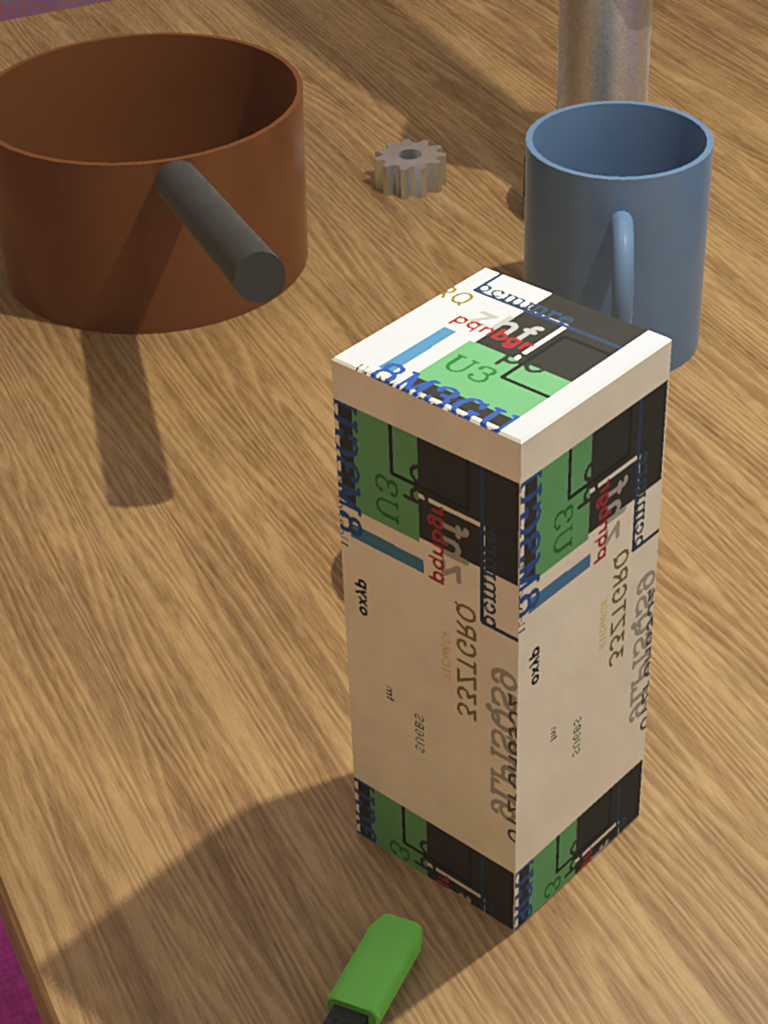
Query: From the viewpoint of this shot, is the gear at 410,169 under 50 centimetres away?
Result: No
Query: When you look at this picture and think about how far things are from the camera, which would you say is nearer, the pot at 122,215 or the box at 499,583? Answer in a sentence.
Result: Between the pot at 122,215 and the box at 499,583, the lens is nearest to the box.
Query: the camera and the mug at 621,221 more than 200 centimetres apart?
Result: No
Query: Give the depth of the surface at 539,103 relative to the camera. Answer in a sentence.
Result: The range from the camera to the surface at 539,103 is 118.3 centimetres.
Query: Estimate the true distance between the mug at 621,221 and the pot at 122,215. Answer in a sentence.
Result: The straight-line distance between the mug at 621,221 and the pot at 122,215 is 24.7 centimetres.
